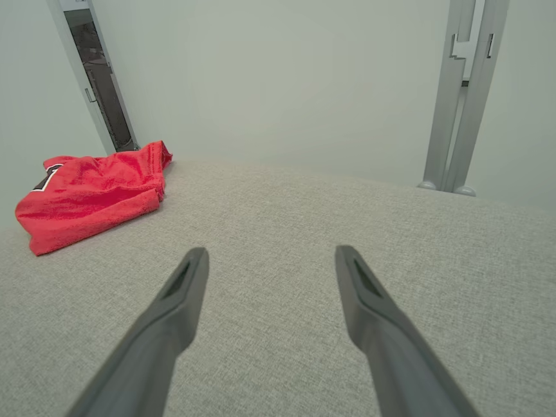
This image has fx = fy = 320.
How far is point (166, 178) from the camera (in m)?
0.477
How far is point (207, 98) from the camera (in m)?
0.862
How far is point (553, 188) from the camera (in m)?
0.522
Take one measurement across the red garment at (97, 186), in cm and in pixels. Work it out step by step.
Real size ~ 23.9 cm
Opposite edges: (17, 218), (171, 158)
Size in the image = sqrt((171 - 17)**2 + (218 - 158)**2) = 165 px
